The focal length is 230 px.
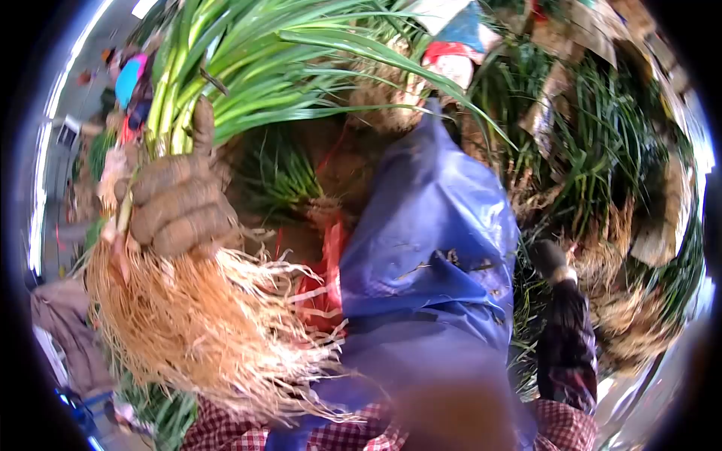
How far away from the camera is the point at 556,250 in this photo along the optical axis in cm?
36.3

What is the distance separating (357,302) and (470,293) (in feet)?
0.561

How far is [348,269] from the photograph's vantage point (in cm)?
33.1

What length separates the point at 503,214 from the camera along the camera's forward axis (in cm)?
33.7

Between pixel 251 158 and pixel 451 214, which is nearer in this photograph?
pixel 451 214

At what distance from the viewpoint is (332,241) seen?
13.96 inches

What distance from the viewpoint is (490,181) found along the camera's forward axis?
0.312m

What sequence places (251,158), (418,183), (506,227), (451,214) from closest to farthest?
1. (418,183)
2. (451,214)
3. (506,227)
4. (251,158)

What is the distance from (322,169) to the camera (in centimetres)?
79.2

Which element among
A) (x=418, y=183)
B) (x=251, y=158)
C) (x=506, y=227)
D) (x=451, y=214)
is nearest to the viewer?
(x=418, y=183)

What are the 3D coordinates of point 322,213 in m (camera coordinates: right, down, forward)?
(-0.142, -0.038, 0.691)

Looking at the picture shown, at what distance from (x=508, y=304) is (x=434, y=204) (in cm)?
23.7

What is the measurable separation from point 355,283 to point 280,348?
21.8 centimetres

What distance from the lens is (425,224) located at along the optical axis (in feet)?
0.962

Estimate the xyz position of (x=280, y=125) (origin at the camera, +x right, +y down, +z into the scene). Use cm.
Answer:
(-33.1, -37.5, 75.9)

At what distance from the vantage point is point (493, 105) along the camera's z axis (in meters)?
0.458

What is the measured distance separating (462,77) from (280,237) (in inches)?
31.53

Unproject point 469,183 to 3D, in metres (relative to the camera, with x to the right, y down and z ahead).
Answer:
(0.133, -0.058, 0.284)

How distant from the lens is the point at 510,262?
14.33 inches

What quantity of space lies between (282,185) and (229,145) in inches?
16.77

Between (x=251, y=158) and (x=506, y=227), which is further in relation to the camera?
(x=251, y=158)

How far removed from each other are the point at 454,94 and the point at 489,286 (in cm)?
28.7
